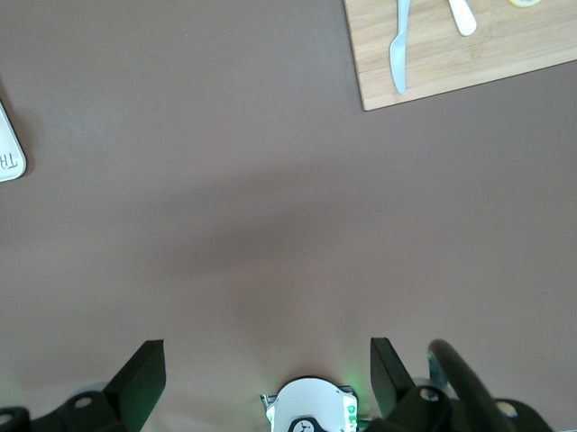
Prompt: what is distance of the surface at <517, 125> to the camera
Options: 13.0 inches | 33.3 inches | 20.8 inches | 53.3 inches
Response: 20.8 inches

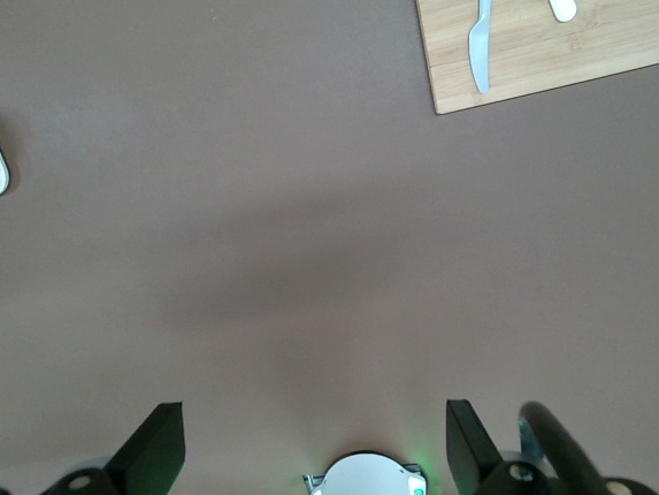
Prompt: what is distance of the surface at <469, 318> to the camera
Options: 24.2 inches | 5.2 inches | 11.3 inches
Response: 24.2 inches

